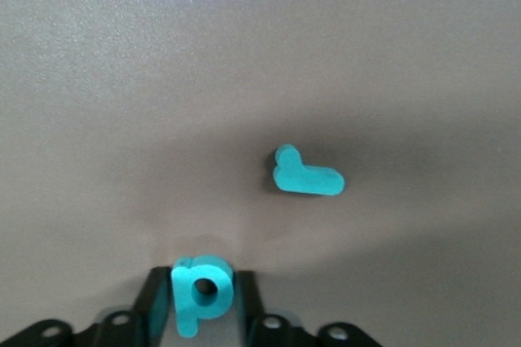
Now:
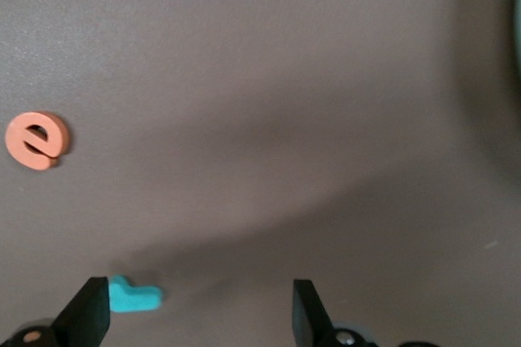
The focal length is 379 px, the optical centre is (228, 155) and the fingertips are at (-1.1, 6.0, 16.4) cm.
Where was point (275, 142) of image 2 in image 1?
out of view
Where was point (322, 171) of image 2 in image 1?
out of view
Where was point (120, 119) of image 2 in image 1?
out of view
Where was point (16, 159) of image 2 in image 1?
out of view
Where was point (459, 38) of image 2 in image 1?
out of view
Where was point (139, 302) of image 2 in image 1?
[316, 182]
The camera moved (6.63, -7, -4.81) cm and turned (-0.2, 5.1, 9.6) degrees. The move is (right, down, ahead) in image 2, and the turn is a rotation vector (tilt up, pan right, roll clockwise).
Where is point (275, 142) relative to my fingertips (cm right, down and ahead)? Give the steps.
In image 1: out of view, so can't triangulate
Depth by eye ≈ 18.9 cm
Right of the camera = (x − centre x) × depth / focal length = (275 − 228) × 18.9 / 379 = 2.3 cm
Down from the camera = (y − centre y) × depth / focal length = (142 − 155) × 18.9 / 379 = -0.6 cm
From the fingertips = (right, down, depth) − fingertips = (2.3, -0.6, 18.9) − (-1.1, 6.0, 16.4) = (3.4, -6.6, 2.5) cm
Between the fingers? no
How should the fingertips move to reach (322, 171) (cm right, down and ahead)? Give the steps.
In image 1: out of view, so can't triangulate
Depth by eye ≈ 19.3 cm
Right of the camera = (x − centre x) × depth / focal length = (322 − 228) × 19.3 / 379 = 4.8 cm
Down from the camera = (y − centre y) × depth / focal length = (171 − 155) × 19.3 / 379 = 0.8 cm
From the fingertips = (right, down, depth) − fingertips = (4.8, 0.8, 19.3) − (-1.1, 6.0, 16.4) = (5.9, -5.2, 2.9) cm
Between the fingers? no
